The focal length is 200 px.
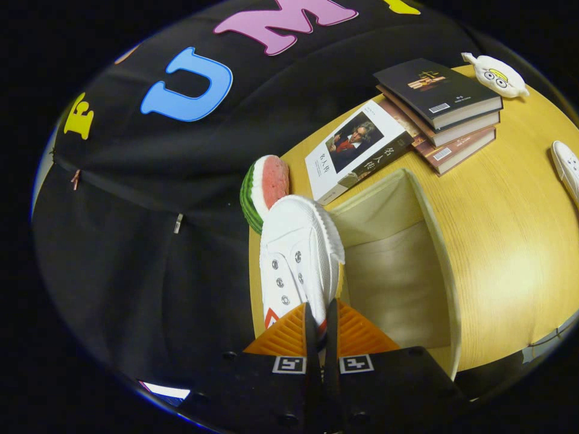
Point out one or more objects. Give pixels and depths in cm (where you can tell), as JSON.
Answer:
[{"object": "storage box", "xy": [443, 252]}, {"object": "small white toy", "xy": [496, 76]}, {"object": "white book", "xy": [354, 150], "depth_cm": 37.0}, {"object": "wooden table", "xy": [511, 242]}, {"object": "watermelon-slice toy", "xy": [263, 190], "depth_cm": 49.5}, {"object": "white canvas shoe", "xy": [297, 255]}]

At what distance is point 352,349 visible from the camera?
0.235 feet

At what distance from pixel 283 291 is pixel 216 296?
2.831ft

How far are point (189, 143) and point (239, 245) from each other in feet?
2.057

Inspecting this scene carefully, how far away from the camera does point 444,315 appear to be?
0.637 ft

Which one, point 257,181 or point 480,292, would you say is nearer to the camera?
point 480,292

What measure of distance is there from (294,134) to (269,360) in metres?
0.756

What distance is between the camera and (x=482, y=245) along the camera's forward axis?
0.623 feet

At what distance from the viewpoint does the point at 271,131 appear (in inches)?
26.28

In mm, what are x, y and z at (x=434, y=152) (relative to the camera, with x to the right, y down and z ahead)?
(240, -132, 254)

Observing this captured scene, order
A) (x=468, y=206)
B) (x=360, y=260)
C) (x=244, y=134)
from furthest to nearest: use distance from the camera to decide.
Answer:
1. (x=244, y=134)
2. (x=360, y=260)
3. (x=468, y=206)

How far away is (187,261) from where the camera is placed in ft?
2.797

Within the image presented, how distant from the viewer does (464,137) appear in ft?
0.688

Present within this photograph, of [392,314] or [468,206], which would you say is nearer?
[468,206]

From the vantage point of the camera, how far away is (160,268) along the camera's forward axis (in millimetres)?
747

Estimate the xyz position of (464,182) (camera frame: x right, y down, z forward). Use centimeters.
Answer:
(29.6, -7.4, 23.7)

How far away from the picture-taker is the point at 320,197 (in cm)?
43.2

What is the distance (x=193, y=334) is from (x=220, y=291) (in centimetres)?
29.7
